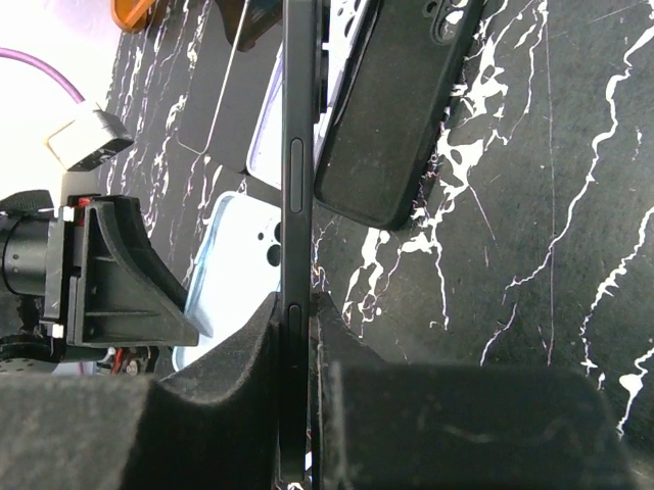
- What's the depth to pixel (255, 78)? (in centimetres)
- roughly 36.6 centimetres
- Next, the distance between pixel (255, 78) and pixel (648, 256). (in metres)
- roughly 0.304 metres
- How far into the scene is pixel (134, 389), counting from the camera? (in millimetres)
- roughly 33 millimetres
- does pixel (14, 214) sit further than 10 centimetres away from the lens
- yes
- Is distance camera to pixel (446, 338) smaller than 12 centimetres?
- no
